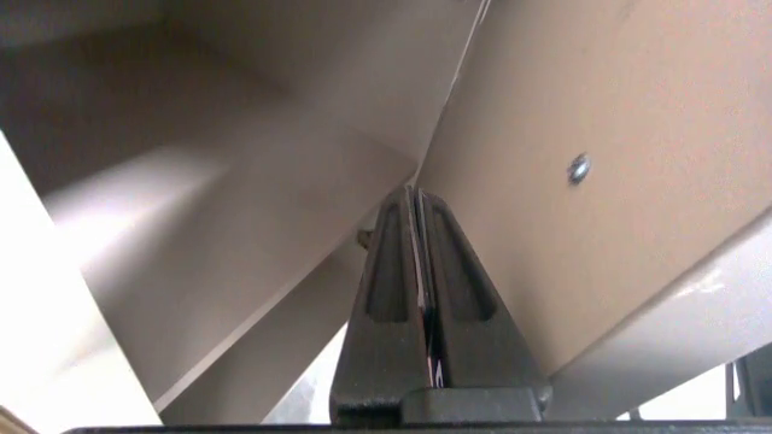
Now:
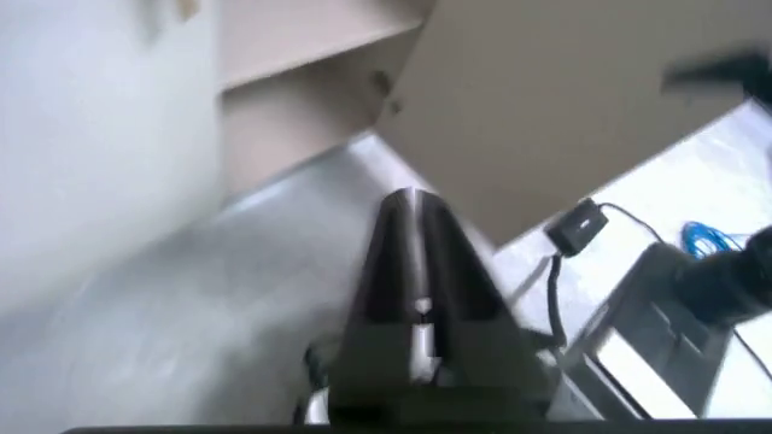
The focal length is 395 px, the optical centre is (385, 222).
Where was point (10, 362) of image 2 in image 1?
out of view
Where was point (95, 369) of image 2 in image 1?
out of view
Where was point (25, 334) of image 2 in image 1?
out of view
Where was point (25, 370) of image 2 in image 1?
out of view
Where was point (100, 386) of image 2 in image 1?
out of view
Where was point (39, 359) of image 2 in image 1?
out of view
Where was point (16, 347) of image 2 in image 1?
out of view
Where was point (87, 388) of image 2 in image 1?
out of view
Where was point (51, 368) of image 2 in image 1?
out of view
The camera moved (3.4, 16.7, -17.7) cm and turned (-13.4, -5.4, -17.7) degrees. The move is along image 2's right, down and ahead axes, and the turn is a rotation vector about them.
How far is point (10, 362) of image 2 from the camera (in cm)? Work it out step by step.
Same point in image 1: out of view, so can't triangulate
Depth ≈ 57.4 cm
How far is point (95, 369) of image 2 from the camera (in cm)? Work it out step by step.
Same point in image 1: out of view, so can't triangulate
Depth ≈ 61.2 cm
